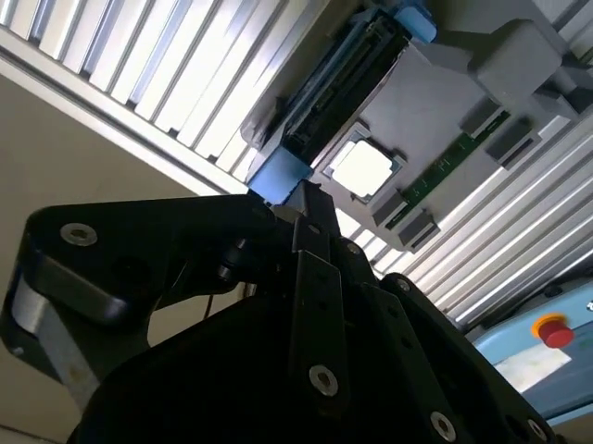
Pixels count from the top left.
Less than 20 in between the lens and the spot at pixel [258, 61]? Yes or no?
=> Yes
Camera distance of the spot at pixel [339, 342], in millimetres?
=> 77
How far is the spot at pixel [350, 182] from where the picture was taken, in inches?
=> 13.0
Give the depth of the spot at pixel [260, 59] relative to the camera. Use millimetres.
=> 298
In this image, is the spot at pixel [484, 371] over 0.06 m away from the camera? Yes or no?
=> Yes
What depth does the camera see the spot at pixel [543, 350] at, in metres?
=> 0.412
